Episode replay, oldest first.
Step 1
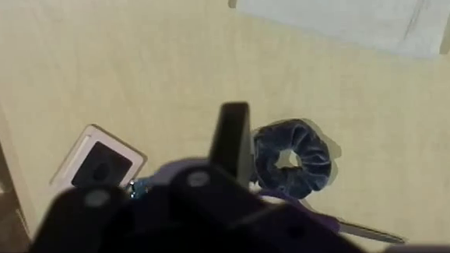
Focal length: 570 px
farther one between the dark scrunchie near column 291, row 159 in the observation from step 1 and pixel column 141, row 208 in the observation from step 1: dark scrunchie near column 291, row 159 in the observation from step 1
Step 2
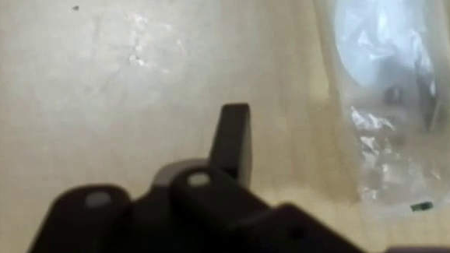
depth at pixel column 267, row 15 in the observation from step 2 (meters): 0.230
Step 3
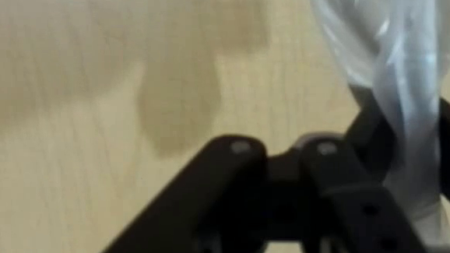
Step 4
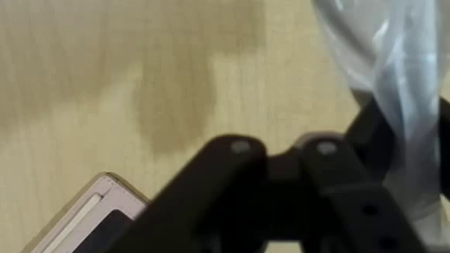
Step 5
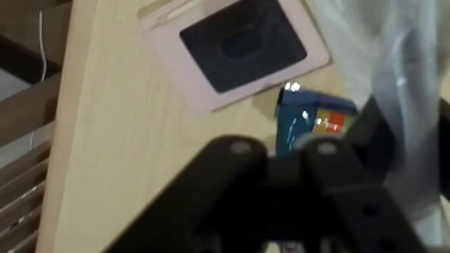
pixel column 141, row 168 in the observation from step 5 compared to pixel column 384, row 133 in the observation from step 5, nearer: pixel column 384, row 133 in the observation from step 5
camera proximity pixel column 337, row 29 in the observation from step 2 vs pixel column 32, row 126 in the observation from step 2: pixel column 337, row 29 in the observation from step 2
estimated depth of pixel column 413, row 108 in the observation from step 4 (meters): 0.141
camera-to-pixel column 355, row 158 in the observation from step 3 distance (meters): 0.119
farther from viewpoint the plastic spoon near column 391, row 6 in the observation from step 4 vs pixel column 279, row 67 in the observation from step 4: pixel column 279, row 67 in the observation from step 4
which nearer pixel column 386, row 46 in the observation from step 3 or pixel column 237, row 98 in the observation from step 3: pixel column 386, row 46 in the observation from step 3
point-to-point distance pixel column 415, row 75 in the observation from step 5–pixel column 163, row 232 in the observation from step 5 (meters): 0.075
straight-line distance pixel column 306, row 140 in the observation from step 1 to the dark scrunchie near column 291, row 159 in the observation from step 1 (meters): 0.043
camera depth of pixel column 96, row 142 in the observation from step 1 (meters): 0.734
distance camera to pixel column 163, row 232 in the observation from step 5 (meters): 0.102
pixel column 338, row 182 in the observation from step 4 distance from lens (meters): 0.110
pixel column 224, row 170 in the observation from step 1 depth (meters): 0.125
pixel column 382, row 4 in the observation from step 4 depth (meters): 0.142
